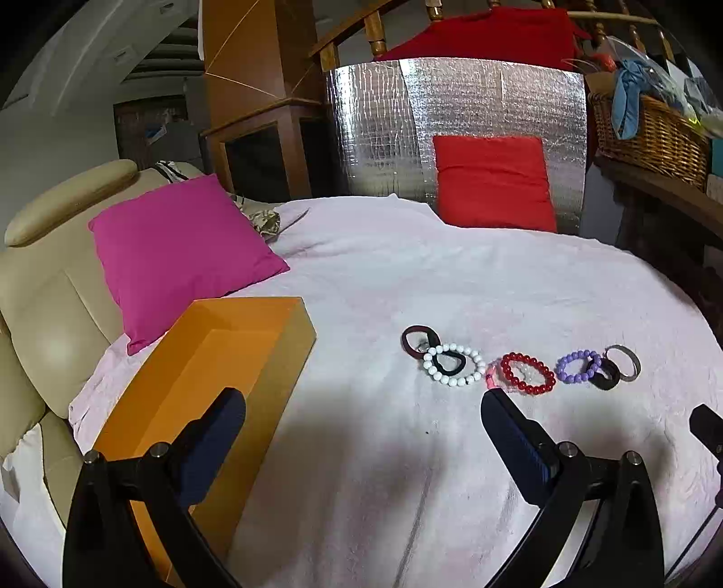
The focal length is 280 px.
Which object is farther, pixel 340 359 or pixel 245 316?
pixel 245 316

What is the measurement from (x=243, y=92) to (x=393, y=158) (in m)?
0.651

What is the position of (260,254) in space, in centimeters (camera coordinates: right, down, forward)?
(-21.9, -12.1, 56.9)

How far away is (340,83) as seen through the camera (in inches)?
31.86

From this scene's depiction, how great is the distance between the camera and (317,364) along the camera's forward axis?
0.325 metres

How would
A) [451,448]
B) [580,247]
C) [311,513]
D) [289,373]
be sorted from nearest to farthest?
[311,513]
[451,448]
[289,373]
[580,247]

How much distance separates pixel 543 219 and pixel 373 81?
2.565ft

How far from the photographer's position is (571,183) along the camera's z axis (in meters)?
0.739

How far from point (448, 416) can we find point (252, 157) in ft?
3.530

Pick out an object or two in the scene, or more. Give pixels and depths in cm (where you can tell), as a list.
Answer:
- dark red ring (413, 340)
- red bead bracelet (526, 373)
- purple bead bracelet (578, 365)
- open orange box (217, 380): 31.3 cm
- white bead bracelet (453, 364)
- pink cushion (181, 253): 45.8 cm

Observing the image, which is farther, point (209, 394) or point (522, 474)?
point (209, 394)

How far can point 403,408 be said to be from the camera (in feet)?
0.848

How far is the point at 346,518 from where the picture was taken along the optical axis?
0.175 meters

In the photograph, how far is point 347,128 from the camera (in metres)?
0.928

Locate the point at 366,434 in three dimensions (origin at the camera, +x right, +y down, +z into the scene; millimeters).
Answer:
(5, 115, 240)

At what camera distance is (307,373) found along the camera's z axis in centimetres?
31.3

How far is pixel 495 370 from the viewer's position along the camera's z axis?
0.274 metres

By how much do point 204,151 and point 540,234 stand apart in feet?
16.097
